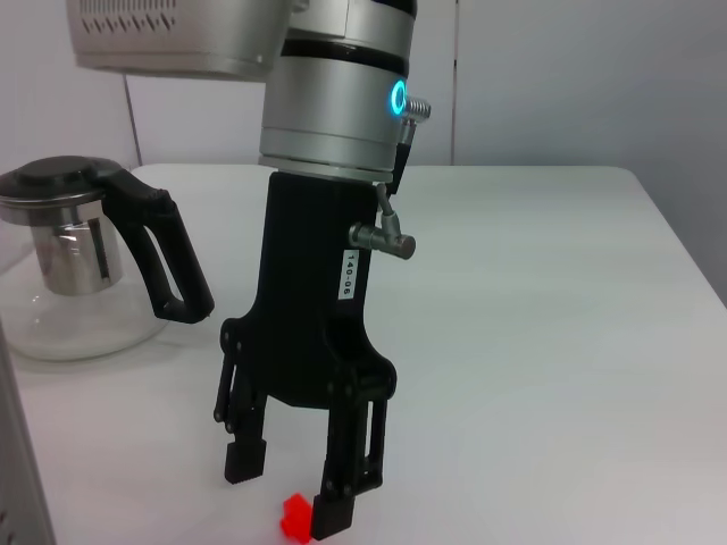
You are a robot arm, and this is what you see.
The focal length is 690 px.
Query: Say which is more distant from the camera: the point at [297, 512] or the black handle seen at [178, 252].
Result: The black handle seen at [178, 252]
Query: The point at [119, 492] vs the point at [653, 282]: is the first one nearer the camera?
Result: Yes
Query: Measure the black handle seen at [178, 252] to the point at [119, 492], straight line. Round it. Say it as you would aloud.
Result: Fifteen centimetres
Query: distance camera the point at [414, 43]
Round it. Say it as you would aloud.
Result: Seventy-six centimetres
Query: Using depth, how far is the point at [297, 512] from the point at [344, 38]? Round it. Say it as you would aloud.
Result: Twenty-one centimetres
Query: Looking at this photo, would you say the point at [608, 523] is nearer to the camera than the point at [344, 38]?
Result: No
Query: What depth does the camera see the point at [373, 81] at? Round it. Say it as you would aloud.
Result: Twenty-four centimetres
